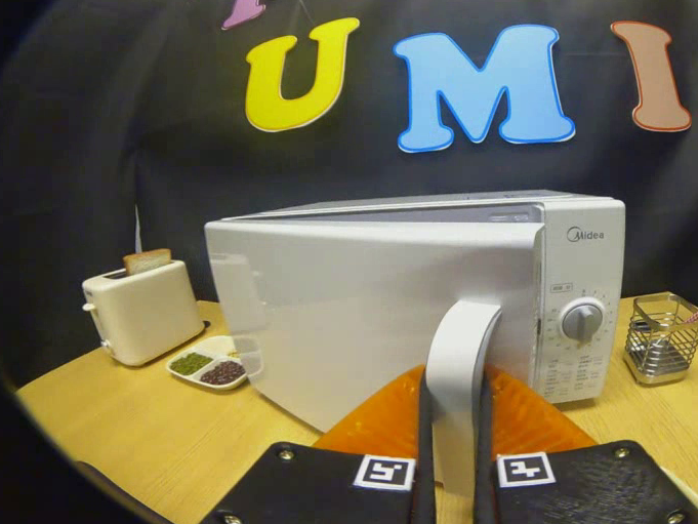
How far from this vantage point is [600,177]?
44.8cm

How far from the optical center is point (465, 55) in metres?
0.503

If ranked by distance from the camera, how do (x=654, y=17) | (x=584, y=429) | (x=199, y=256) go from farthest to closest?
(x=199, y=256)
(x=654, y=17)
(x=584, y=429)

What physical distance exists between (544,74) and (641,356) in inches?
22.49

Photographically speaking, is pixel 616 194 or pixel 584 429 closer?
pixel 584 429

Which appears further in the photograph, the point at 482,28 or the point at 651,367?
the point at 482,28

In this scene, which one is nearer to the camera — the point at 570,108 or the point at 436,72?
the point at 570,108

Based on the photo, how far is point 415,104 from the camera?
0.564 meters

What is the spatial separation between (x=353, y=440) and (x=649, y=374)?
35.6cm

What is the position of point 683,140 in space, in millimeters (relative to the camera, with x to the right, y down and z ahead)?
(601, -260, 350)

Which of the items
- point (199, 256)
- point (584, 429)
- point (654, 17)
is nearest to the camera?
point (584, 429)

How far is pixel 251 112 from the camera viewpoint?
0.716 metres

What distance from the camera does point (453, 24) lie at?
0.499 m

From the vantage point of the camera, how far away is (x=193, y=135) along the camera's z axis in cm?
79.6

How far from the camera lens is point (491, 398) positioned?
9.9 cm

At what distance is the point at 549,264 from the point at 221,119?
83.4 centimetres

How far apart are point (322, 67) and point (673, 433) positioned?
0.901 meters

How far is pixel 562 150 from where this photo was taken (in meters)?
0.469

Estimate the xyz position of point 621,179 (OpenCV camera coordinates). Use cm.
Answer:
(47.0, -16.5, 43.0)

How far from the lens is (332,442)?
0.087 m

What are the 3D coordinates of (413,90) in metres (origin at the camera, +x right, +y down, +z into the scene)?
(0.103, -0.376, 0.561)

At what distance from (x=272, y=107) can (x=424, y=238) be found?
2.356ft
